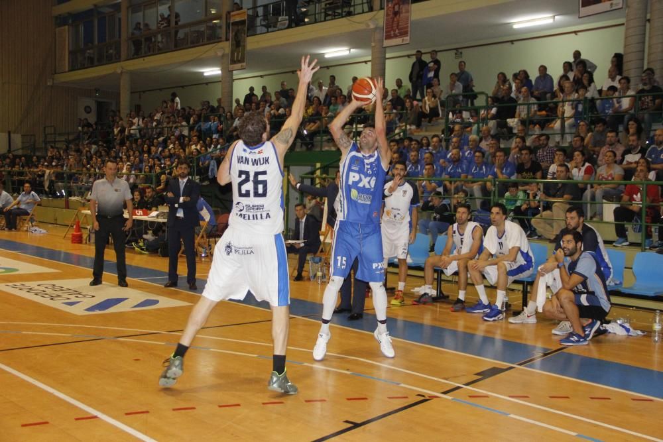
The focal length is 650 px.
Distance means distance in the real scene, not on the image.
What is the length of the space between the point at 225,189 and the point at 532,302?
1204cm

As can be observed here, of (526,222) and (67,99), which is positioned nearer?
(526,222)

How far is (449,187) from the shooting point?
12.5m

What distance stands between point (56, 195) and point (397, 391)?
20431 mm

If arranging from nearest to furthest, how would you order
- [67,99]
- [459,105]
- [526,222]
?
1. [526,222]
2. [459,105]
3. [67,99]

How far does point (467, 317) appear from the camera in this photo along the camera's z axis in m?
8.66

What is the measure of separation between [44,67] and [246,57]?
14.0m

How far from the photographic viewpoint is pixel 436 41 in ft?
64.6

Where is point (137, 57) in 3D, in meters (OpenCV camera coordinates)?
(-8.08, -6.82, 27.23)

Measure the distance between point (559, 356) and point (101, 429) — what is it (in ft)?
14.8

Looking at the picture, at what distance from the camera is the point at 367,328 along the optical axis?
25.2 feet

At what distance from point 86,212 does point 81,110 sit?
18.5 m

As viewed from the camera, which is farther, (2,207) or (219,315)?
(2,207)

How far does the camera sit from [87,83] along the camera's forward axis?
31672 millimetres

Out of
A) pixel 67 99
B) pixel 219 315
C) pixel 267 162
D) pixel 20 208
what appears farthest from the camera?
pixel 67 99

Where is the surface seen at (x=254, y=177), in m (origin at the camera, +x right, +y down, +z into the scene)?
(-0.59, -0.34, 5.03)

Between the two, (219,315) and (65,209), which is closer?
(219,315)

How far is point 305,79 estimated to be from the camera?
205 inches

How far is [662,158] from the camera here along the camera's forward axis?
1075 cm

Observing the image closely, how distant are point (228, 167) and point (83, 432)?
7.10 ft

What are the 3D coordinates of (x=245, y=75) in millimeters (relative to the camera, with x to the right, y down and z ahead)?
(-3657, -6212, 27844)

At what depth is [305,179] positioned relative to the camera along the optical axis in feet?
60.6

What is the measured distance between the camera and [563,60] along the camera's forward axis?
18.0 metres
